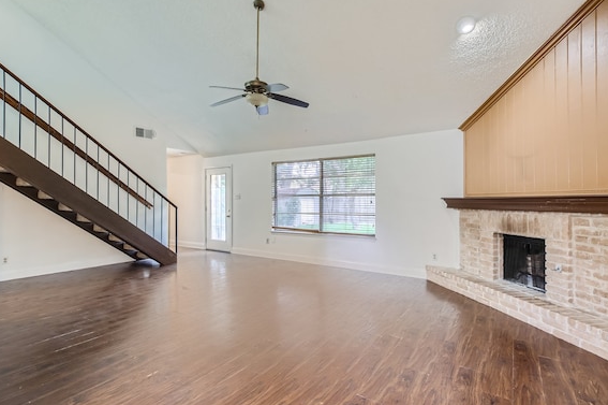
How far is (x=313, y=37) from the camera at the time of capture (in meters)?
3.60

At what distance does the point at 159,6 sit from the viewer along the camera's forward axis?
3.91 m

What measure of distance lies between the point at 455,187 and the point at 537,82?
181cm

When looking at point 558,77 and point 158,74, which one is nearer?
point 558,77

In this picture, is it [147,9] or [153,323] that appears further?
[147,9]

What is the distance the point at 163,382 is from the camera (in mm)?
2203

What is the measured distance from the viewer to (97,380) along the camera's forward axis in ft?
7.34

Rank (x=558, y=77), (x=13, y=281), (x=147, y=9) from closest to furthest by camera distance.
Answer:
(x=558, y=77)
(x=147, y=9)
(x=13, y=281)

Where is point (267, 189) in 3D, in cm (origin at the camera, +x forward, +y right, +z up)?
(697, -81, 30)

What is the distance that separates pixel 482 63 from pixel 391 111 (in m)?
1.38

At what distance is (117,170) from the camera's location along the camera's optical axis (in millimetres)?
6145

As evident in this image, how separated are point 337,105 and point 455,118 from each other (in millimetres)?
1784

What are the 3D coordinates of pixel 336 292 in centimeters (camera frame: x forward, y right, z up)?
(427, 46, -125)

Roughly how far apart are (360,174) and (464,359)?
373 centimetres

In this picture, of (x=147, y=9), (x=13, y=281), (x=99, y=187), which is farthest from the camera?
(x=99, y=187)

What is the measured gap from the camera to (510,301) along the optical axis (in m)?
3.34

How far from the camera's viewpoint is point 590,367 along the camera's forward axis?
7.45ft

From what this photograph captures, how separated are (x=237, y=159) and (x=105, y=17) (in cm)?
363

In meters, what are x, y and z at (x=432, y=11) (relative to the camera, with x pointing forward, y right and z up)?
(2.94, 1.28, 1.89)

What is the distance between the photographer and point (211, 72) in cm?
478

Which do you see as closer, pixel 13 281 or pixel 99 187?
pixel 13 281

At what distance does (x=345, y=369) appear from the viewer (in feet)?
7.66

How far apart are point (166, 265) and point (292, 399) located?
188 inches
